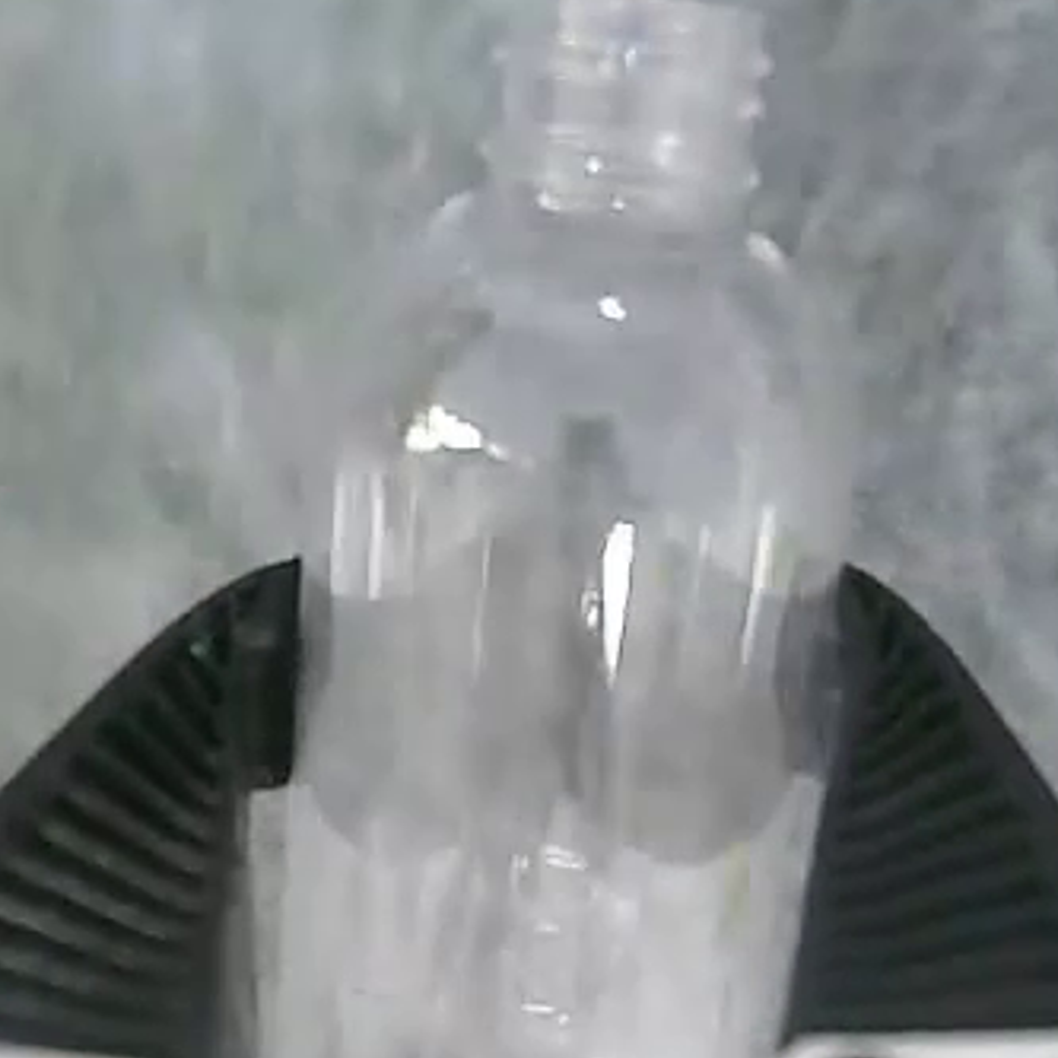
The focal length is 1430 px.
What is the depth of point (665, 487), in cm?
12.3
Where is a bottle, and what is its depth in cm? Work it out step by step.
Pixel: (579, 433)
Endpoints: (307, 559), (827, 592)
Span in pixels = sqrt((827 - 307)^2 + (592 - 559)^2) = 521 px
Physical span ≈ 4.7 cm
Depth = focal length * physical span / span in pixels = 1430 * 4.7 / 521 = 12.9 cm
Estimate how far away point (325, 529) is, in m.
0.128
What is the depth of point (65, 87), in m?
0.121
